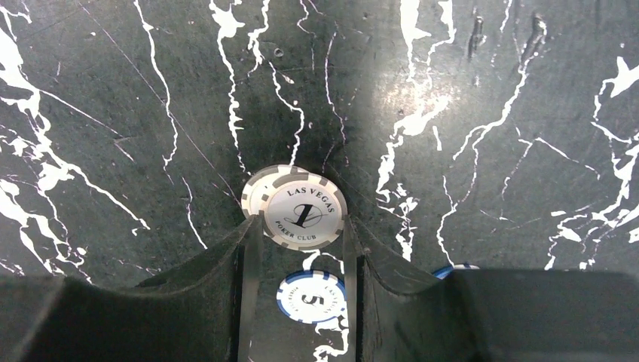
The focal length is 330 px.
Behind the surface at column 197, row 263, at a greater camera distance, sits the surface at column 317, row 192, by 5.4cm.
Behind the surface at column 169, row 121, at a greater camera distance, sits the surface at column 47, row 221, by 2.7cm.
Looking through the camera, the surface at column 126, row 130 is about 13.7cm away.
